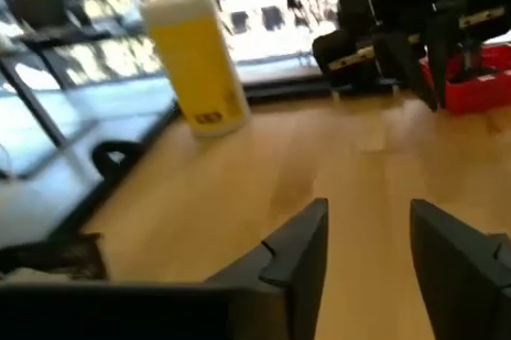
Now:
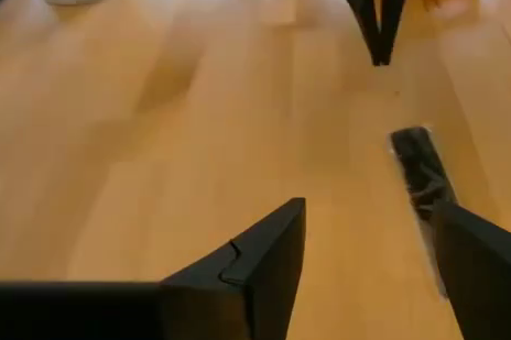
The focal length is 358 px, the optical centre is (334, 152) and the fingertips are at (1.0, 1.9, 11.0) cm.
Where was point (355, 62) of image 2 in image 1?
[437, 179]
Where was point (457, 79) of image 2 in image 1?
out of view
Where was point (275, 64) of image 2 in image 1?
[373, 181]
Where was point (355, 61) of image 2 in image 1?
[437, 178]
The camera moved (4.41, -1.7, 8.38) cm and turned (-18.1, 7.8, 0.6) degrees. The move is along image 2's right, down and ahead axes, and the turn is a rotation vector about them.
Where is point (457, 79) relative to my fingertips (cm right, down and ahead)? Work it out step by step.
Match in image 1: out of view, so can't triangulate
Depth by eye: about 31.3 cm
Right of the camera = (x - centre x) * depth / focal length = (457 - 334) * 31.3 / 358 = 10.8 cm
Down from the camera = (y - centre y) * depth / focal length = (79 - 152) * 31.3 / 358 = -6.4 cm
Offset = (right, down, depth) - fingertips = (10.8, -6.4, 31.3) - (1.0, 1.9, 11.0) = (9.8, -8.3, 20.3) cm
Between the fingers? no
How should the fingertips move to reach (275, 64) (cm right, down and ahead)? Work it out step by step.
Match in image 1: (373, 181)
Lens distortion: small
With the camera's turn undone = (373, 181) rotated by (18.1, -7.8, -0.6) degrees = (324, 66)
Disparity in x = 324 - 275 = 49 px
Pixels from centre = 324 - 334 = -10 px
Depth = (focal length * move right - pixels from centre * move ahead) / disparity = (358 * 4.41 - (-10) * 8.38) / 49 = (1578.78 - (-83.8)) / 49 = 1662.58 / 49 = 33.9 cm
Right of the camera = (x - centre x) * depth / focal length = (275 - 334) * 33.9 / 358 = -5.6 cm
Down from the camera = (y - centre y) * depth / focal length = (64 - 152) * 33.9 / 358 = -8.3 cm
Offset = (right, down, depth) - fingertips = (-5.6, -8.3, 33.9) - (1.0, 1.9, 11.0) = (-6.6, -10.2, 22.9) cm
Between the fingers? no
